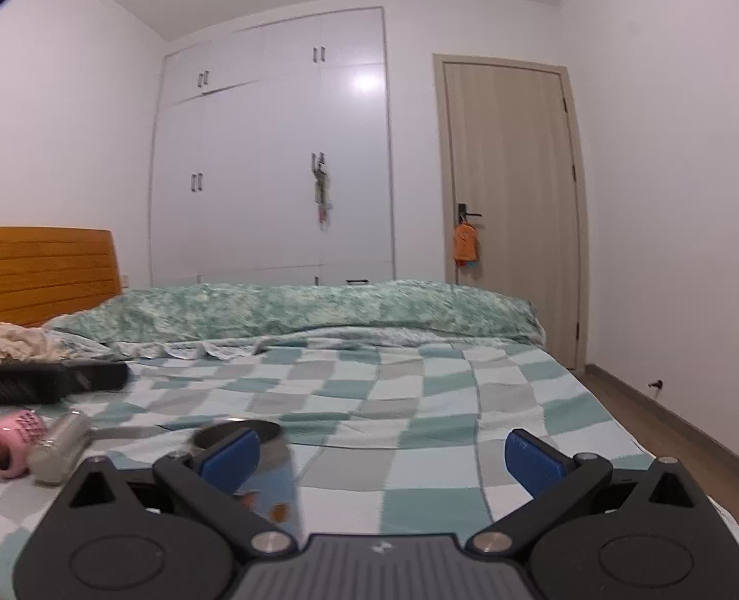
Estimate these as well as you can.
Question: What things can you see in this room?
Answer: A bed with checked bedding, a rolled-up green patterned cover, a white wardrobe, a wooden door with an orange item on its handle, a metallic cup-like container and a pink object are in view, along with a black gripper.

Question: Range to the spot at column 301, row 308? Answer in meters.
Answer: About 1.11 m.

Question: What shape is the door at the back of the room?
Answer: A tall rectangle

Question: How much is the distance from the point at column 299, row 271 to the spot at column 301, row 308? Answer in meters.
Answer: About 1.23 m.

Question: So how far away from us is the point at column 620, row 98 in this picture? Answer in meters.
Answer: About 1.51 m.

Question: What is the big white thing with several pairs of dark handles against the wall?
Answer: A built-in wardrobe

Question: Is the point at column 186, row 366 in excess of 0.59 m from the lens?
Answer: Yes.

